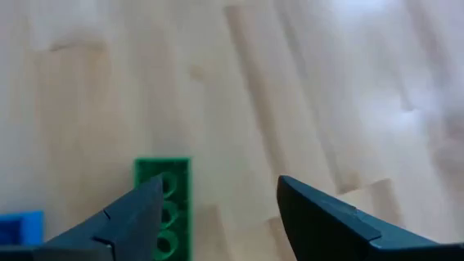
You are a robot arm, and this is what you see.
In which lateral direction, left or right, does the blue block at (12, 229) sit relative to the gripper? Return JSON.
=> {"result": "left"}
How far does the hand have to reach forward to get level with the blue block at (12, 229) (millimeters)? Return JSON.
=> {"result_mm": 15}
